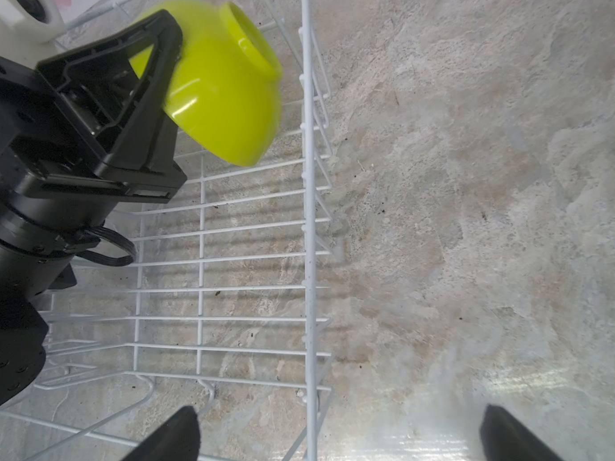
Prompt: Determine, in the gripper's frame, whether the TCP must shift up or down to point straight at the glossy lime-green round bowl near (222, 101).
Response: up

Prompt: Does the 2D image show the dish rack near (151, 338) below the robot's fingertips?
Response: no

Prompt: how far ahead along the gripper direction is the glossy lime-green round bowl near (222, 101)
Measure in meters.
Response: 0.141 m

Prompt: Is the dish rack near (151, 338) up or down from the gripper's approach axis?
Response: down

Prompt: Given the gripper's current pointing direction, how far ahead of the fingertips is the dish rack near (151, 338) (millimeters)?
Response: 198 mm

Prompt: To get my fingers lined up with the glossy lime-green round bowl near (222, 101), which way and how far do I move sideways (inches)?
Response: 2.7 in to the left

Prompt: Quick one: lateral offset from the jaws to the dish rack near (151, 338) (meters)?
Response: 0.206 m to the left

